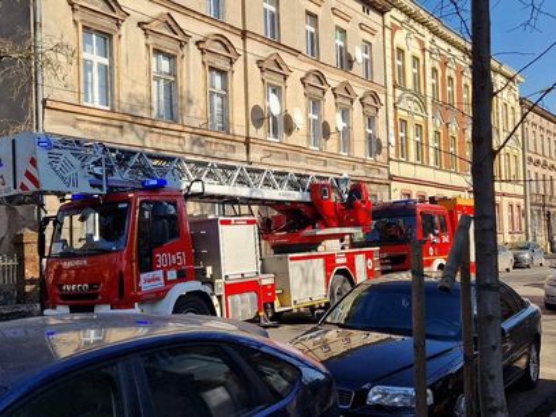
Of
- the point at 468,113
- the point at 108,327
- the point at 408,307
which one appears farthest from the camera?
the point at 408,307

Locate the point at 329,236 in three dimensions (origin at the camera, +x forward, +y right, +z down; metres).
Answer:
(14.32, 1.08, 0.59)

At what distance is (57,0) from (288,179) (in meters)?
7.82

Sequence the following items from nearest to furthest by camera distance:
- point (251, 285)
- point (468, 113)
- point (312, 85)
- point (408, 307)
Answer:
point (468, 113)
point (408, 307)
point (251, 285)
point (312, 85)

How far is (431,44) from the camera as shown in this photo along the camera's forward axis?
5.04 metres

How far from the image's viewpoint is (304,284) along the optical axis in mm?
13051

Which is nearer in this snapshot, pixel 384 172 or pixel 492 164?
pixel 492 164

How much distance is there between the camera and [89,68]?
17.5m

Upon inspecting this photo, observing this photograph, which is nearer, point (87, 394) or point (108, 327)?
point (87, 394)

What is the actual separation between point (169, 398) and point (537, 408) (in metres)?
5.35

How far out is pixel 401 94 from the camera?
34.1 metres

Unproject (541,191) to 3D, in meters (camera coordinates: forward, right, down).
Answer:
(59.94, 22.91, -1.48)

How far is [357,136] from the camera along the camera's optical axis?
30.6 m

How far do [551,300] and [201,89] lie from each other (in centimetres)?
1179

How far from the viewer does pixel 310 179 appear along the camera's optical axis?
14.8 meters

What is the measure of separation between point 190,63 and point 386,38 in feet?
51.7

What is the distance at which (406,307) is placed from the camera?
22.8 feet

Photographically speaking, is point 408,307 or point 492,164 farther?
point 408,307

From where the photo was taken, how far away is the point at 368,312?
711 cm

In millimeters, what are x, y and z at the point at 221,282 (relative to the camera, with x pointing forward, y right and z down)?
(10698, -908, 1190)

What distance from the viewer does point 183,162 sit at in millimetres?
11373

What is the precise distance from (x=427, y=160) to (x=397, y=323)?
31.6 metres

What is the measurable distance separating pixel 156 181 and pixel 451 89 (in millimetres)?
32774
